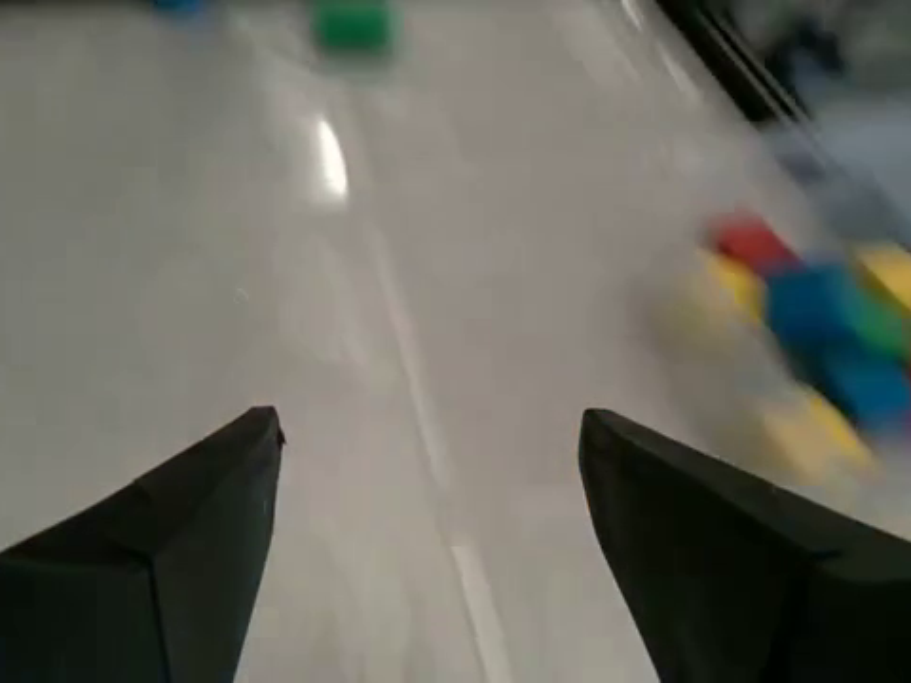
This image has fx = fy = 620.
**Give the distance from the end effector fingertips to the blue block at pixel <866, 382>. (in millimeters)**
The gap is 253 millimeters.

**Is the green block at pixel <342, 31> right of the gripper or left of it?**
The answer is left.

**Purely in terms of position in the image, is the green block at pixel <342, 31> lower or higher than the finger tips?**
The green block at pixel <342, 31> is higher in the image.

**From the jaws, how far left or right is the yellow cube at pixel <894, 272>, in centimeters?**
Roughly 24.4 centimeters right for the yellow cube at pixel <894, 272>.

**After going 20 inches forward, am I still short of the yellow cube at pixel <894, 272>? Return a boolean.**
false

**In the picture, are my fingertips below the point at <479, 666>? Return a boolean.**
False.

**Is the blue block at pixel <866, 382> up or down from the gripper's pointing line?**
In the gripper's own frame, the vertical direction toward the blue block at pixel <866, 382> is down.

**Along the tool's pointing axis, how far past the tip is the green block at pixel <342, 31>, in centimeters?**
Close to 37.3 centimeters.

